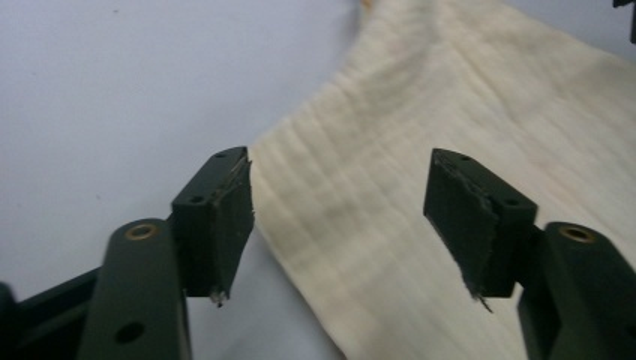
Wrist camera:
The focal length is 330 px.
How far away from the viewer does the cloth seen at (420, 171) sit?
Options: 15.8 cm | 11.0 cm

15.8 cm

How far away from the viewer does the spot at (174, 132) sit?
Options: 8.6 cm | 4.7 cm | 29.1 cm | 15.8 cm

15.8 cm

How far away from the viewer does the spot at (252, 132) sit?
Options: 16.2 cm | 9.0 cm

16.2 cm

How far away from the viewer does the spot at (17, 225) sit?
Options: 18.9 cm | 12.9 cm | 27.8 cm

12.9 cm

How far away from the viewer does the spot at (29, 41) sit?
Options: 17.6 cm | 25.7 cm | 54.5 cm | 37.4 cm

17.6 cm

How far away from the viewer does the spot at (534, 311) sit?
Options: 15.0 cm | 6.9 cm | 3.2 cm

6.9 cm

